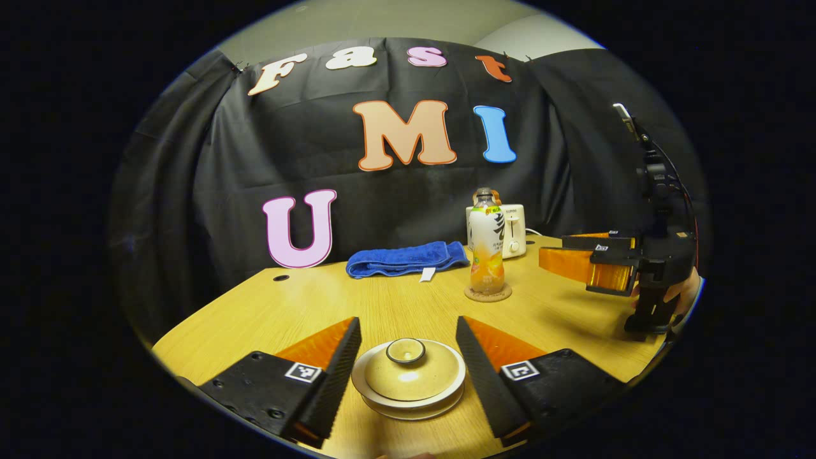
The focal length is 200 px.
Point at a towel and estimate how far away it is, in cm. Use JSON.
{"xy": [392, 262], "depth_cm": 55.3}
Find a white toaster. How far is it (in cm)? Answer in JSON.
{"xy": [514, 247], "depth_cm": 49.6}
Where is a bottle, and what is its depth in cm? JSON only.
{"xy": [486, 217], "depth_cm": 30.3}
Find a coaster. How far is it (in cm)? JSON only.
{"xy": [488, 298], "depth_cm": 31.1}
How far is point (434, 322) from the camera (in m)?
0.273
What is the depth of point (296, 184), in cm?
64.7
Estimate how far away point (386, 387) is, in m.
0.101
